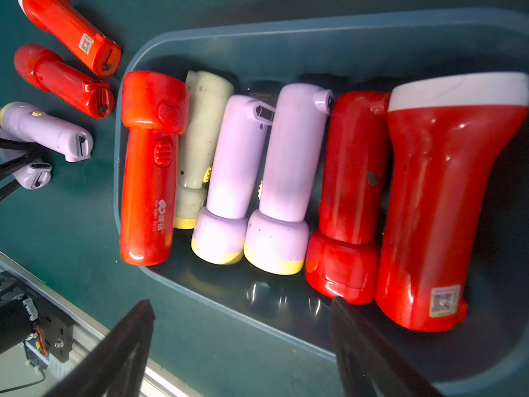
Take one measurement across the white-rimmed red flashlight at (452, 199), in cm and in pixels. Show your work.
Actual span ≈ 11.3 cm
Edge pixels: (444, 331), (461, 75)
Span in pixels = √((461 - 444)² + (331 - 75)²) = 257 px
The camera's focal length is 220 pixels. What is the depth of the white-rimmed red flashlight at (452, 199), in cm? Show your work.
Depth = focal length · actual span / span in pixels = 220 · 11.3 / 257 = 9.7 cm
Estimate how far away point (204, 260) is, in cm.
17.8
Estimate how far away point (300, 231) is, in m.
0.152
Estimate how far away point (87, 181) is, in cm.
29.1
